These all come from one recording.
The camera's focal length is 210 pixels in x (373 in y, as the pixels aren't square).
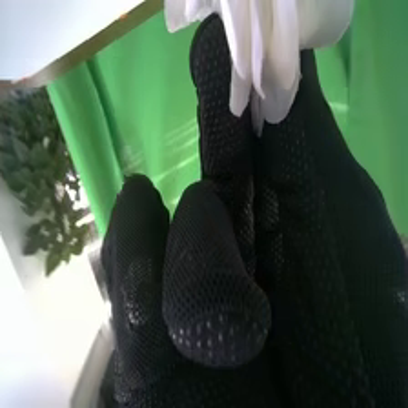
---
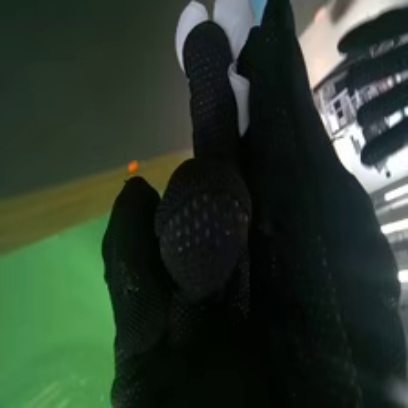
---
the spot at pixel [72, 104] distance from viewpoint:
17.8 cm
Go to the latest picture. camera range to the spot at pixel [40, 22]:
12.8 cm
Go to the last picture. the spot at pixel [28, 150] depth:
18.2 cm
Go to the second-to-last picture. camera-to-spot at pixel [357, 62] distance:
103.6 cm
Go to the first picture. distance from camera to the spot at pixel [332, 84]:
110.0 cm
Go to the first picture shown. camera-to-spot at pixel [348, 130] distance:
111.4 cm
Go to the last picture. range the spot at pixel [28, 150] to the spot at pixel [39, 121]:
2.5 cm
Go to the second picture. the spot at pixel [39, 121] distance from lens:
17.1 cm
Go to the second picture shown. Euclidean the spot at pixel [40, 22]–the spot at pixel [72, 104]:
5.4 cm
